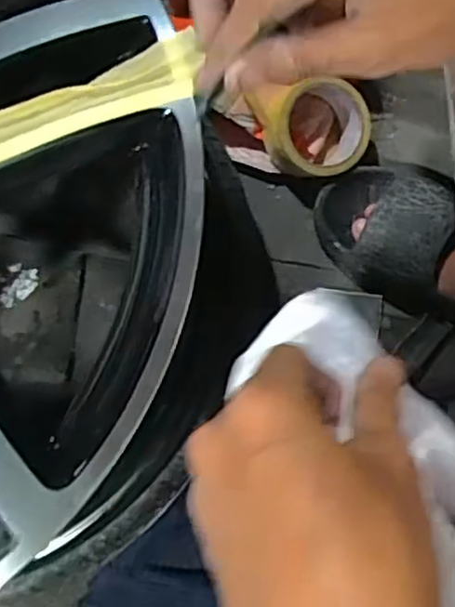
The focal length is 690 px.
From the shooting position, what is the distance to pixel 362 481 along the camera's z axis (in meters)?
0.211

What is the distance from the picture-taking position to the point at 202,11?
1.012 feet

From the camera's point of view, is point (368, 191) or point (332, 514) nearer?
point (332, 514)

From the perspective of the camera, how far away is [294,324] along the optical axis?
1.270ft

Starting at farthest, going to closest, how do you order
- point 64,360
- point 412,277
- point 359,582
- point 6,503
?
point 64,360 → point 412,277 → point 6,503 → point 359,582

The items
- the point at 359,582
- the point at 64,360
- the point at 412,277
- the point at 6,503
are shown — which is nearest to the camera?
the point at 359,582

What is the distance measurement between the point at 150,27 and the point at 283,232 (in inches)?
14.09

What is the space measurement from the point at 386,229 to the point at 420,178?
0.231 ft

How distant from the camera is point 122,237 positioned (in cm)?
72.7

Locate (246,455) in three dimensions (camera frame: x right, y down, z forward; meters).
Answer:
(0.006, 0.048, 0.223)

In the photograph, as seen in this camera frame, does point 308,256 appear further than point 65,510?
Yes

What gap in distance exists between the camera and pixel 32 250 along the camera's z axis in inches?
28.11

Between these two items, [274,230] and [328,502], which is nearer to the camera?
[328,502]

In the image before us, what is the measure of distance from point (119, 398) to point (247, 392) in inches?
5.68

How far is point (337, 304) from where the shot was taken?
370mm

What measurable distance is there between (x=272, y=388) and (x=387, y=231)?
429mm

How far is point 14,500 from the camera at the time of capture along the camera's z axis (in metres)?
0.336

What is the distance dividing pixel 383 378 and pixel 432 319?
15.68 inches

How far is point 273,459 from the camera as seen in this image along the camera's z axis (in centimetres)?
21.7

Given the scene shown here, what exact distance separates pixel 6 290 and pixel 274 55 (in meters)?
0.501

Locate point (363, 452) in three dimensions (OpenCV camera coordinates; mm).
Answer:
(45, 49, 230)

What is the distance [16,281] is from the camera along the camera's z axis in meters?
0.717

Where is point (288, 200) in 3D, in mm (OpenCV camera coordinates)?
(65, -109, 717)
